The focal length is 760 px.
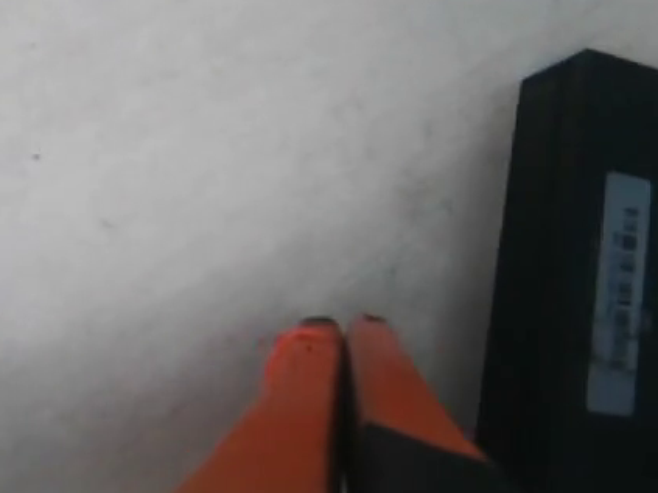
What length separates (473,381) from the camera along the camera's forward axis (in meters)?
0.15

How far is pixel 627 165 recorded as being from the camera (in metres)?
0.13

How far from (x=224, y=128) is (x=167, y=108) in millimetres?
11

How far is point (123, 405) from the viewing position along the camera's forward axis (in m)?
0.13

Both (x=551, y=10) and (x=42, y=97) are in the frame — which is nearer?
(x=42, y=97)

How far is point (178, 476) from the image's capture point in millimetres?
131

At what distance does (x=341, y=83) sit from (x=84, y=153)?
48 millimetres

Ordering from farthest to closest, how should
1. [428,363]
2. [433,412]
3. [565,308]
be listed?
[428,363], [565,308], [433,412]

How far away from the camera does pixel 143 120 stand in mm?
132

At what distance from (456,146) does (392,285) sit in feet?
0.10

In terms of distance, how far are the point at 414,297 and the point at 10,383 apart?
0.230ft

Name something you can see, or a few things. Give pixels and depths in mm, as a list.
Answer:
- black network box [649,397]: 127 mm

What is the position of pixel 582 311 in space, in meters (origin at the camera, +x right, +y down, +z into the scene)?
(0.041, 0.010, 0.125)

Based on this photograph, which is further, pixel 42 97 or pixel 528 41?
pixel 528 41

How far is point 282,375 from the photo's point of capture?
9.8 centimetres

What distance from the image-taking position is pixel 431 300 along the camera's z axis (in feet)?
0.48

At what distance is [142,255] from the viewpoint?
13.1 centimetres

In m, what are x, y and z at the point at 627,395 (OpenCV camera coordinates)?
(0.048, 0.024, 0.126)
